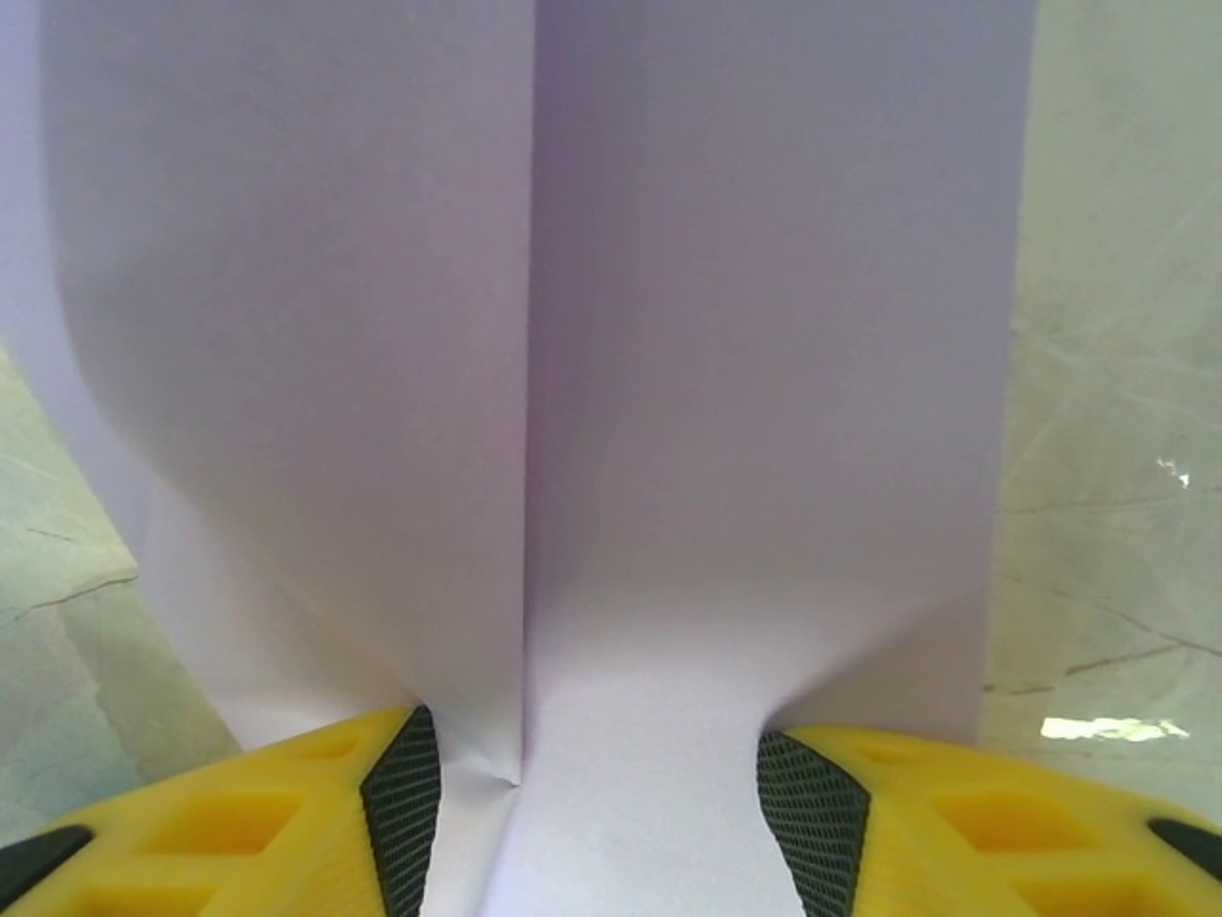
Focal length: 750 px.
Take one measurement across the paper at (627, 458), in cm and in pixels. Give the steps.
Physical size ≈ 8.4 cm
Edges: (144, 458), (997, 458)
Size in pixels = 997 - 144 = 853 px
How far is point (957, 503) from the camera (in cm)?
6.3
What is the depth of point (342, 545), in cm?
8.0
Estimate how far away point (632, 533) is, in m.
0.071
